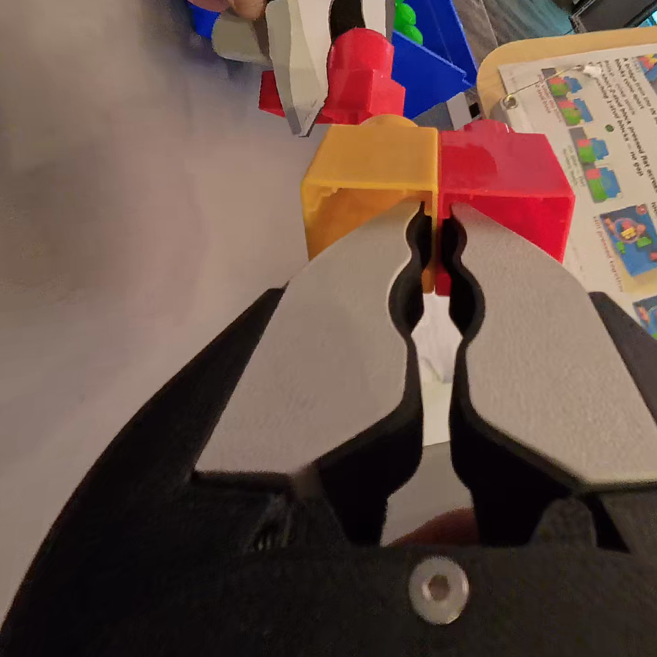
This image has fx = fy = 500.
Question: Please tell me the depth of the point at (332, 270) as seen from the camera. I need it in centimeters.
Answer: Roughly 10.2 cm

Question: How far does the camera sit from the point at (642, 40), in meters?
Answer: Roughly 0.339 m

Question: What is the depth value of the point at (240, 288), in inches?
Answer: Roughly 14.0 in

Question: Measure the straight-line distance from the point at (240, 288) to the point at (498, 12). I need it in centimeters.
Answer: Roughly 436.0 cm

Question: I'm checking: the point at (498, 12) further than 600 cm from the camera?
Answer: No

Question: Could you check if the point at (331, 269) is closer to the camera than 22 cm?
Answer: Yes

